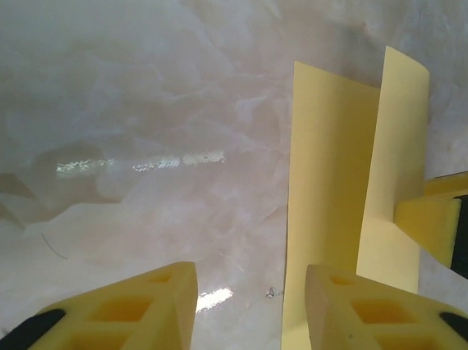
Query: How much higher or lower than the tool line is the paper sheet at pixel (339,111), as seen by the wrist camera in cm?
Result: The paper sheet at pixel (339,111) is 0.6 centimetres up.
Query: Along the approach direction, how far must the gripper still advance to reach the paper sheet at pixel (339,111) in cm?
Result: About 14.5 centimetres, forward only.
Query: how much to nudge the hand left or right for the paper sheet at pixel (339,111)
Use cm.
Result: 6.0 centimetres to the right to line up with the paper sheet at pixel (339,111).
